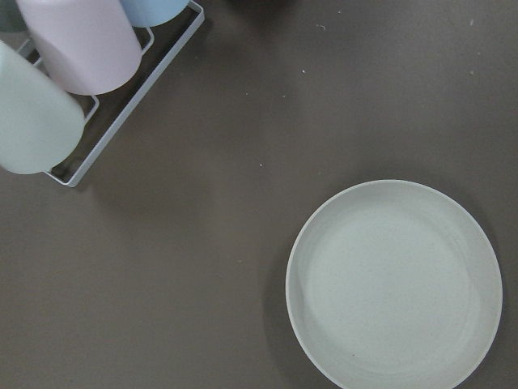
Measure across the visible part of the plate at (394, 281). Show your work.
True size ≈ 20.6 cm
Opposite edges: (286, 284), (501, 284)
Size in the image = 501 - 286 = 215 px
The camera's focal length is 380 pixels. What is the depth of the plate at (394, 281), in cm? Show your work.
Depth = focal length · true size / size in the image = 380 · 20.6 / 215 = 36.4 cm
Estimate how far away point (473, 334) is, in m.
0.35
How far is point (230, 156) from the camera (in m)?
0.38
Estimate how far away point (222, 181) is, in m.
0.38
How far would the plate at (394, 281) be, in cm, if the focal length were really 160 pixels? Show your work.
Depth = focal length · true size / size in the image = 160 · 20.6 / 215 = 15.3 cm
